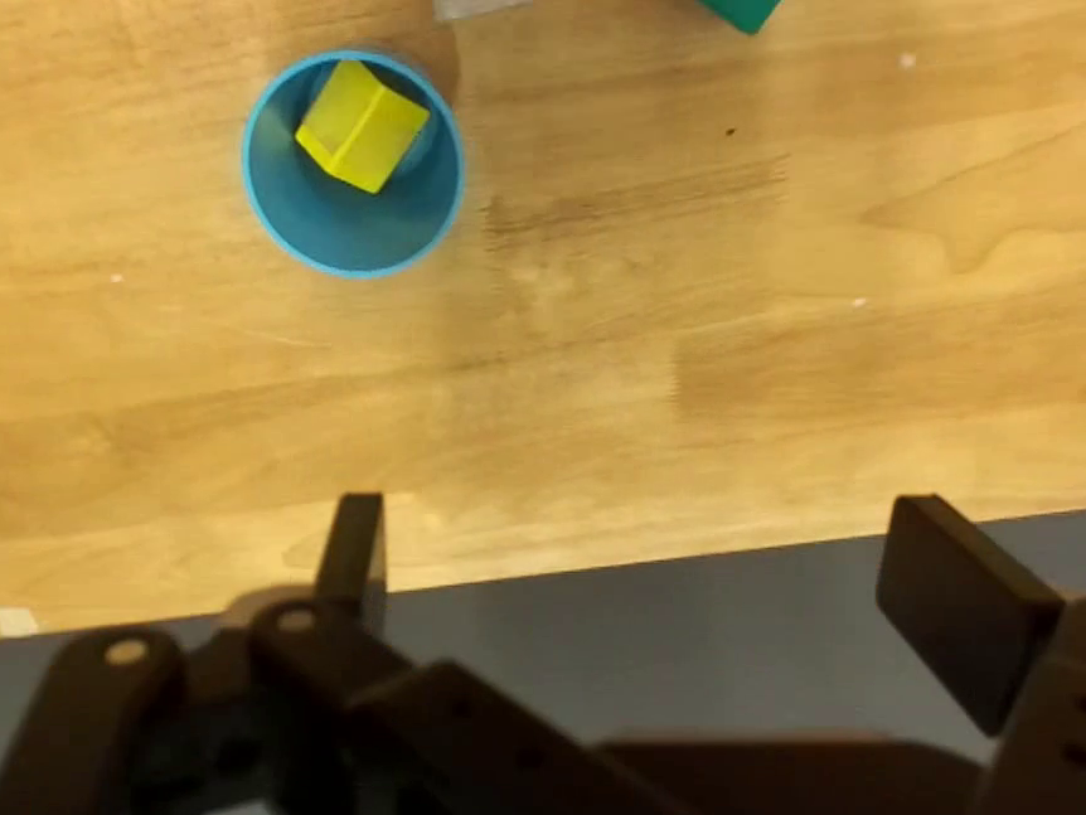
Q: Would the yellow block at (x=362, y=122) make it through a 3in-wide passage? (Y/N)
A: Y
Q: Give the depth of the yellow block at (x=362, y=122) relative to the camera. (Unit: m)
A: Looks like 0.354m.
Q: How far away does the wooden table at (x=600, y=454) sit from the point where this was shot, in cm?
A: Maybe 47.9cm.
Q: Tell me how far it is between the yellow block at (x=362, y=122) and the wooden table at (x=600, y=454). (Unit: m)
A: Best guess: 0.208m.
